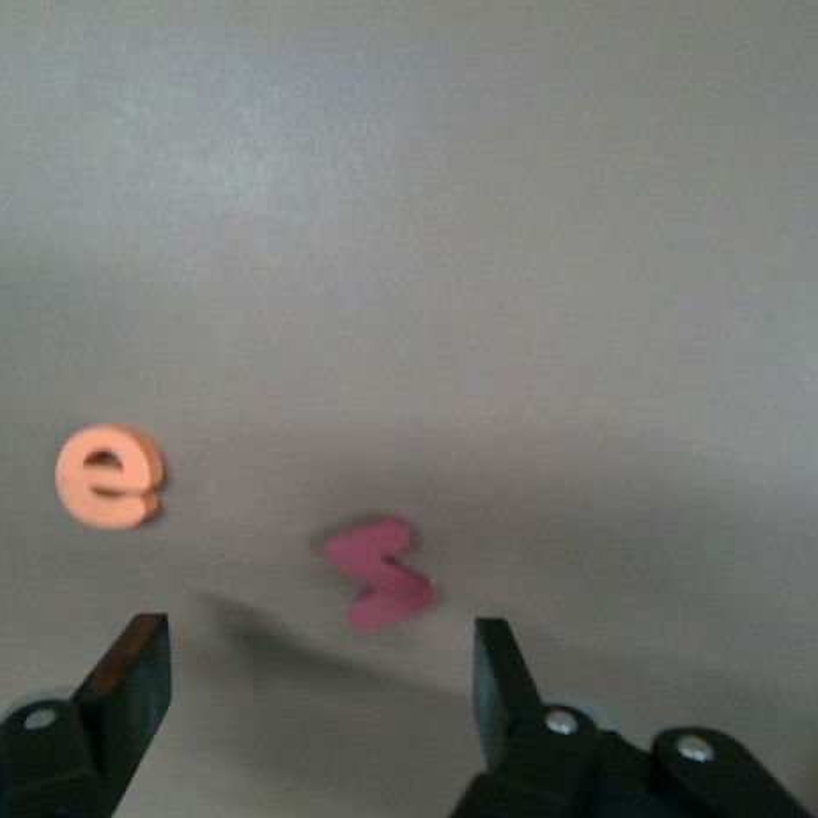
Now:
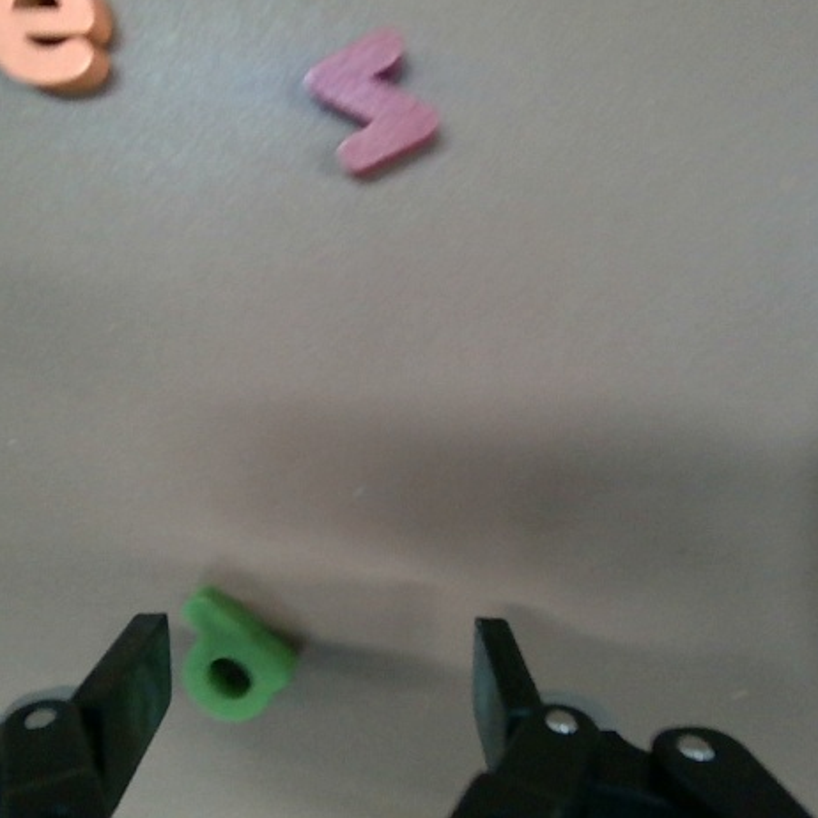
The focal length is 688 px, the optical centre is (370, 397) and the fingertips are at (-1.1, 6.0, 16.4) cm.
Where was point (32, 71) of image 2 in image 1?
[95, 516]
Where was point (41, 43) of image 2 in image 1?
[104, 494]
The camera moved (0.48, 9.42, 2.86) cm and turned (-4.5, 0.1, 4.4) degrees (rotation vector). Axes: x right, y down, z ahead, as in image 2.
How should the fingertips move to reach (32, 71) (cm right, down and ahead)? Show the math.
Match in image 1: (95, 516)
Lens distortion: small
With the camera's turn undone = (95, 516) rotated by (4.5, -0.1, -4.4) degrees = (105, 482)
Parallax in y = 482 - 71 = 411 px
Pixels from centre = 482 - 397 = 85 px
Depth = (focal length × move down - pixels from centre × move ahead) / parallax = (688 × 9.42 - 85 × 2.86) / 411 = (6480.96 - 243.1) / 411 = 6237.86 / 411 = 15.2 cm
Right of the camera ≈ -7.6 cm
Down from the camera ≈ -7.3 cm
Offset = (right, down, depth) - fingertips = (-7.6, -7.3, 15.2) - (-1.1, 6.0, 16.4) = (-6.5, -13.3, -1.2) cm
Is that point where the fingertips would close? no
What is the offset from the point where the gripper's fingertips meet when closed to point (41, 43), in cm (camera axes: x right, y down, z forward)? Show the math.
Match in image 1: (104, 494)
Lens distortion: small
With the camera's turn undone = (104, 494) rotated by (4.5, -0.1, -4.4) degrees = (111, 459)
Parallax in y = 459 - 43 = 416 px
Pixels from centre = 459 - 397 = 62 px
Depth = (focal length × move down - pixels from centre × move ahead) / parallax = (688 × 9.42 - 62 × 2.86) / 416 = (6480.96 - 177.32) / 416 = 6303.64 / 416 = 15.2 cm
Right of the camera ≈ -7.3 cm
Down from the camera ≈ -8.0 cm
Offset = (right, down, depth) - fingertips = (-7.3, -8.0, 15.2) - (-1.1, 6.0, 16.4) = (-6.2, -14.0, -1.2) cm
Is that point where the fingertips would close? no
